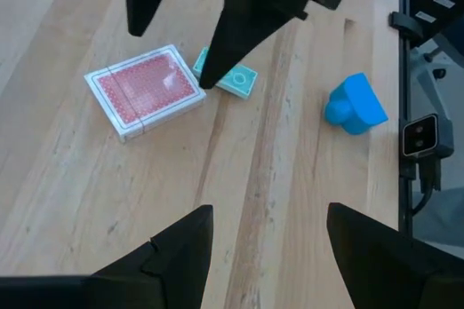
grip width for the red playing-card box located at (146, 90) (centimetres) = 9
